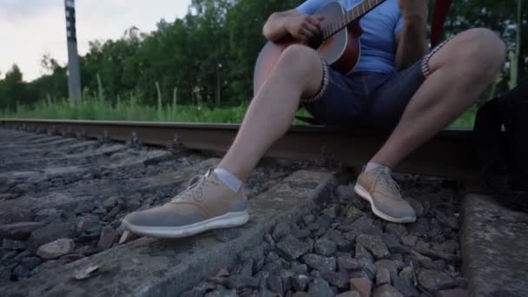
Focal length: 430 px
- How do the sneaker sole at [192, 227] and the gray shorts at [367, 95] compare, which is closer to the camera?
= sneaker sole
- What's farther from the viewpoint: the beige sneaker at [192, 211] or point [383, 113]?
= point [383, 113]
- Camera-to-point [291, 91] range in mm?
= 1147
- From the camera, how far is point [436, 165] in mm?
= 1481
